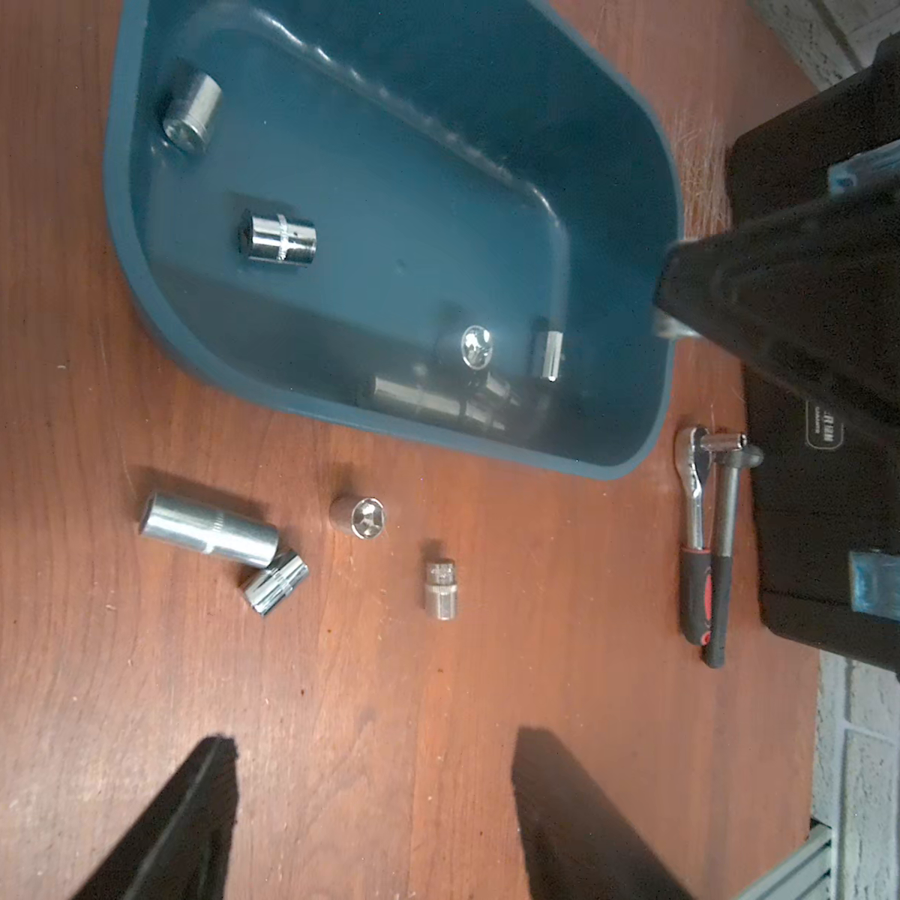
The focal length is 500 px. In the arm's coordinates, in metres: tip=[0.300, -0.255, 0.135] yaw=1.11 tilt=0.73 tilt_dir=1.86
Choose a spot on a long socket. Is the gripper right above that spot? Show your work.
Long socket: pixel (209, 529)
Spot straight below the gripper: (212, 595)
Gap right in the picture ≈ -0.005 m
Gap up in the picture ≈ 0.026 m
Picture right, in the arm's axes = (cos(yaw), sin(yaw)) = (cos(1.11), sin(1.11)) = (0.445, 0.896)
Picture up, in the arm's axes = (-sin(yaw), cos(yaw)) = (-0.896, 0.445)
Move = gap right × picture right + gap up × picture up = -0.005 × (0.445, 0.896) + 0.026 × (-0.896, 0.445) = (-0.026, 0.007) m
New position = tip + move = (0.300, -0.255) + (-0.026, 0.007) = (0.274, -0.248) m
Length of the move = √((-0.026)² + 0.007²) = 0.027 m
Lined up (within 0.02 m)? 0.027 ≥ 0.02, so no
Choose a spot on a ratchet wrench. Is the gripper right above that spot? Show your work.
Ratchet wrench: pixel (697, 529)
Spot straight below the gripper: (212, 595)
Gap right in the picture ≈ 0.348 m
Gap up in the picture ≈ -0.001 m
Picture right, in the arm's axes = (cos(yaw), sin(yaw)) = (cos(1.11), sin(1.11)) = (0.445, 0.896)
Picture up, in the arm's axes = (-sin(yaw), cos(yaw)) = (-0.896, 0.445)
Move = gap right × picture right + gap up × picture up = 0.348 × (0.445, 0.896) + (-0.001) × (-0.896, 0.445) = (0.156, 0.311) m
New position = tip + move = (0.300, -0.255) + (0.156, 0.311) = (0.456, 0.056) m
Length of the move = √(0.156² + 0.311²) = 0.348 m
Lined up (within 0.02 m)? 0.348 ≥ 0.02, so no
